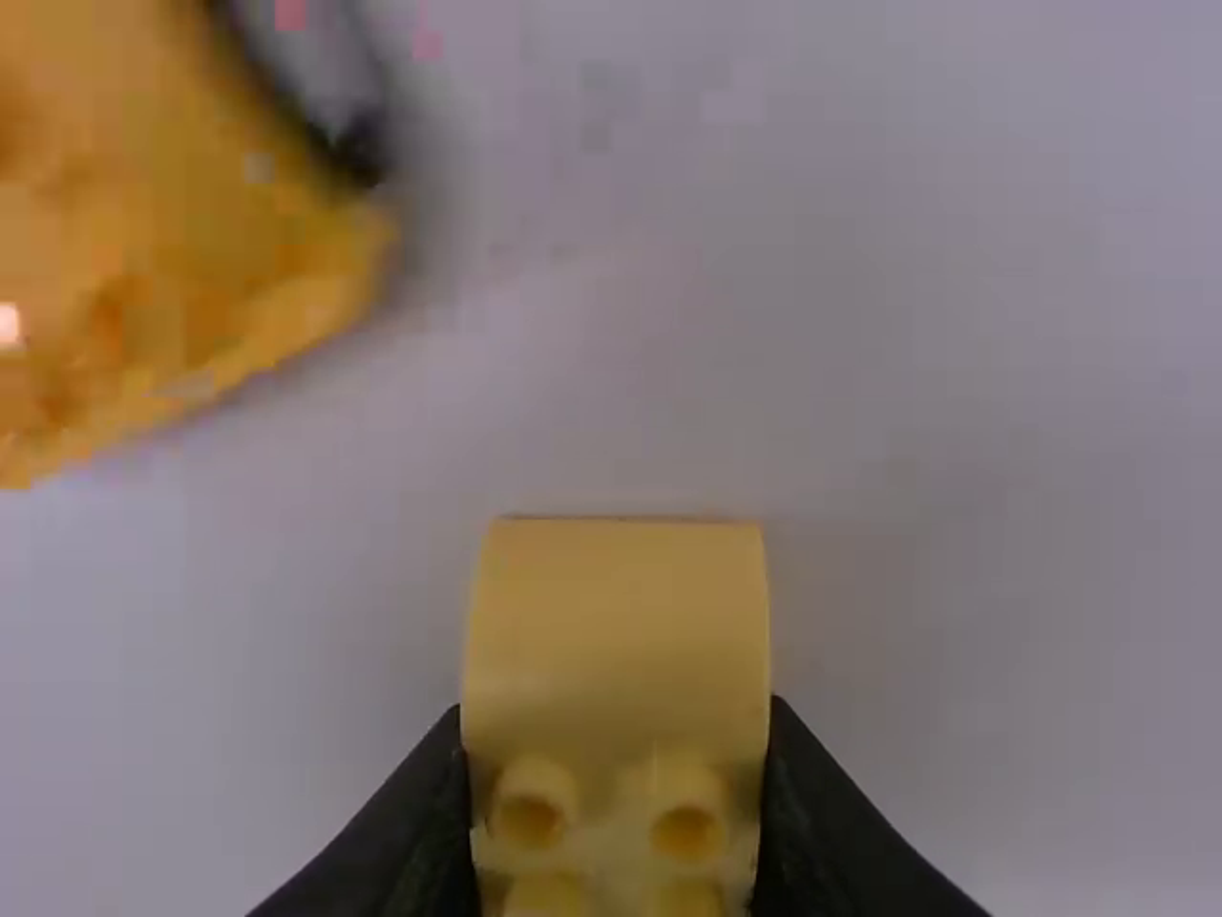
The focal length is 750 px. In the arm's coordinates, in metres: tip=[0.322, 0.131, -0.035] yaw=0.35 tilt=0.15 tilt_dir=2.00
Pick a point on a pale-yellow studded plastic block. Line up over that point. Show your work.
Pale-yellow studded plastic block: at (615, 612)
Where the gripper would land: (618, 741)
Error right in the picture ~ 0.000 m
Error up in the picture ~ 0.023 m
Picture right, in the arm's axes = (cos(yaw), sin(yaw)) = (cos(0.35), sin(0.35)) = (0.939, 0.343)
Picture up, in the arm's axes = (-sin(yaw), cos(yaw)) = (-0.343, 0.939)
Move = error right * picture right + error up * picture up = 0.000 * (0.939, 0.343) + 0.023 * (-0.343, 0.939) = (-0.008, 0.022) m
New position = tip + move = (0.322, 0.131) + (-0.008, 0.022) = (0.314, 0.153) m
Distance to move = sqrt((-0.008)**2 + 0.022**2) = 0.023 m
Lined up before the move (within 0.02 m)? 0.023 >= 0.02, so no
